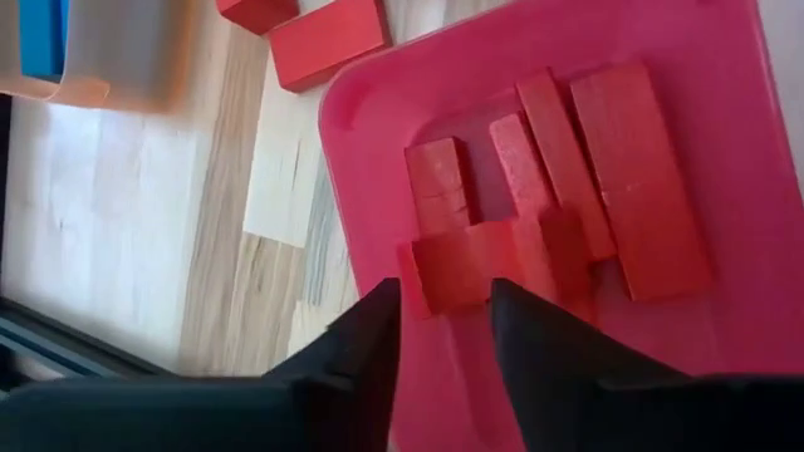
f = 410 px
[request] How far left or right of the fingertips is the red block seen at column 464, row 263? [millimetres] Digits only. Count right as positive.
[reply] 11
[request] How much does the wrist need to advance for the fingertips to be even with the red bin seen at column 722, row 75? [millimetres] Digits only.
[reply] 69
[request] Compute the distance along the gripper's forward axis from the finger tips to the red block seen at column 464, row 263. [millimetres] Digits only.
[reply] 39
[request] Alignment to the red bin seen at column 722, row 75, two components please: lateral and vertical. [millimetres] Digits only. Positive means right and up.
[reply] (111, 58)
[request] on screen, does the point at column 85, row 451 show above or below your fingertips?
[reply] below
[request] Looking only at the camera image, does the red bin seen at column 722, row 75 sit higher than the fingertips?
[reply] yes
